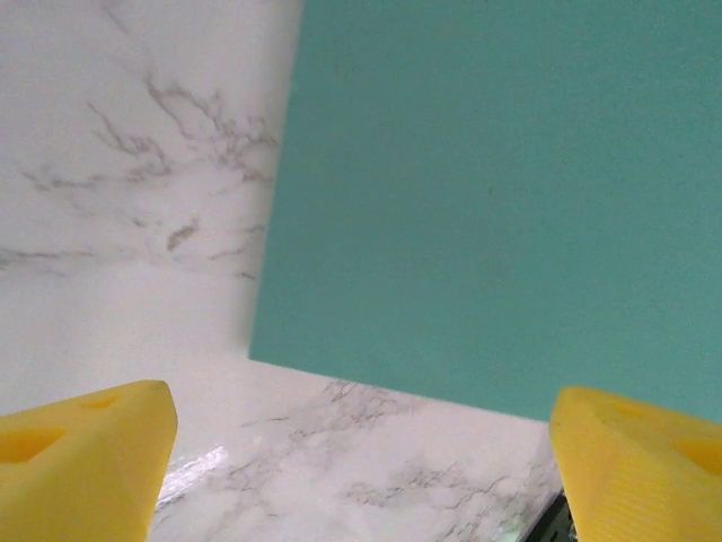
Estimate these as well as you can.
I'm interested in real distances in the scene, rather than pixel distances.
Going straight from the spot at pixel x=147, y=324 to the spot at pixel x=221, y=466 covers 2.8in.
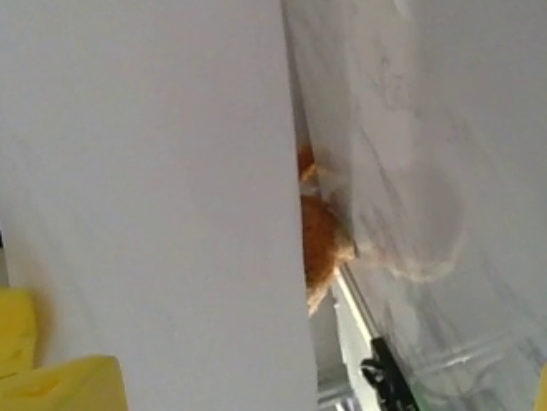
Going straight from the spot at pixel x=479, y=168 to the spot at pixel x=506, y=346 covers 3.0in.
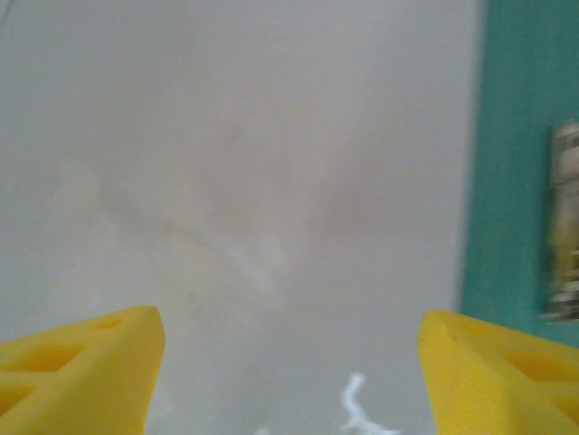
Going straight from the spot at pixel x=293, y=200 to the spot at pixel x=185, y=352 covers 3.3in.
